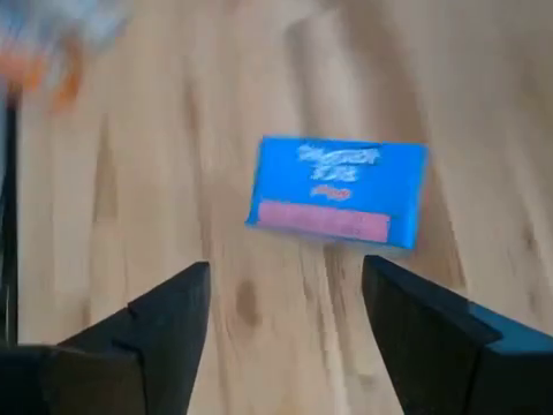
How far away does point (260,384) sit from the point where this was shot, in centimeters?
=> 27.9 centimeters.
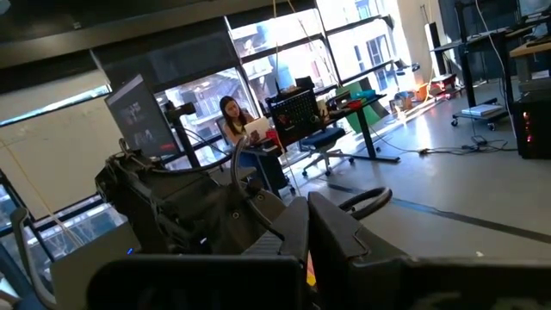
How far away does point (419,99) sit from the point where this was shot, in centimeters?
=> 523.1 centimeters.
